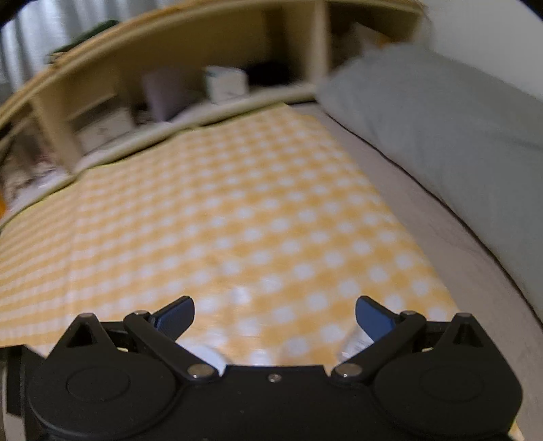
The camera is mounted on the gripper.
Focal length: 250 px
Operator: Find the real distance, not the image one, between point (324, 253) and point (320, 224).
Robot: I get 0.046 m.
Operator: Work out how far point (320, 224) is from the camera's viewpoint.
Robot: Depth: 0.324 m.
Operator: Which one is deeper in the image, point (324, 253) or point (269, 325)?
Robot: I think point (324, 253).
